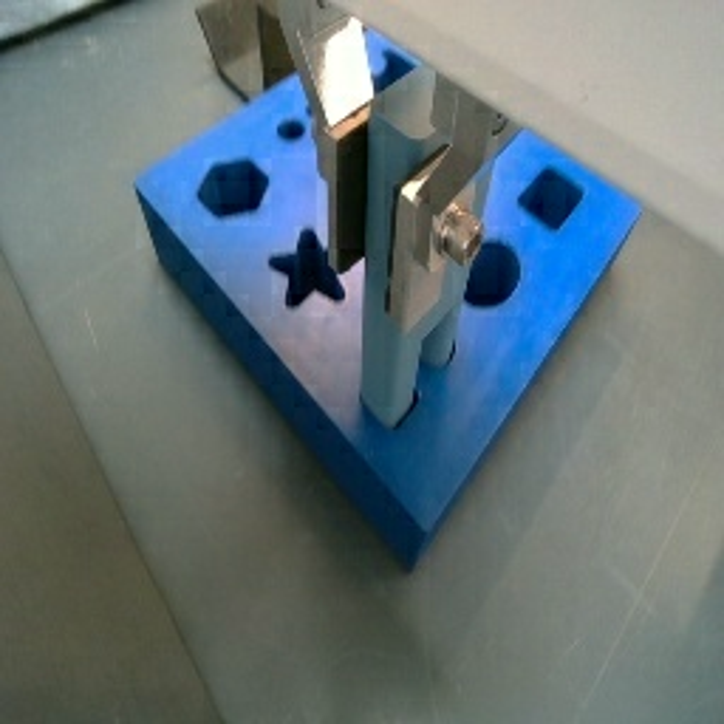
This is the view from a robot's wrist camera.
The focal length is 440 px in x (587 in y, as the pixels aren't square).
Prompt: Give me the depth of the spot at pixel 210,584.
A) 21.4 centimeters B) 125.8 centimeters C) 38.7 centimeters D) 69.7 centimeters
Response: A) 21.4 centimeters

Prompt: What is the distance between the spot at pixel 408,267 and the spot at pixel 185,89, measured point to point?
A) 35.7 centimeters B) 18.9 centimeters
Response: A) 35.7 centimeters

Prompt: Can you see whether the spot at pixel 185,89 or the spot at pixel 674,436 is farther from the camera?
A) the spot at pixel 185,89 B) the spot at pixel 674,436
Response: A) the spot at pixel 185,89

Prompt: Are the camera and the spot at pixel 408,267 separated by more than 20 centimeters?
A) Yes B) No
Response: B) No

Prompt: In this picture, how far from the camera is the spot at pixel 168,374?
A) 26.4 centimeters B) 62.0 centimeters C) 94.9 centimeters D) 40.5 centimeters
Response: A) 26.4 centimeters

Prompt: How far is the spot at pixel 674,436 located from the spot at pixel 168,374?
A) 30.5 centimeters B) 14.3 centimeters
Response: A) 30.5 centimeters

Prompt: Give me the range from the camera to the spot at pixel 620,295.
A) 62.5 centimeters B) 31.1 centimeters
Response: B) 31.1 centimeters

